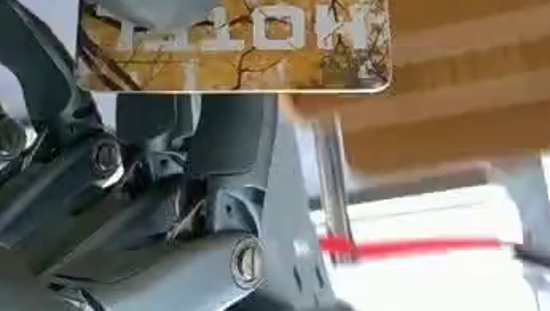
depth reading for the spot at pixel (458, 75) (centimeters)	22
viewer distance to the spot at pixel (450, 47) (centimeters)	20
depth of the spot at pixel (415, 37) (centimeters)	21
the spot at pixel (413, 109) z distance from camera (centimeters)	23
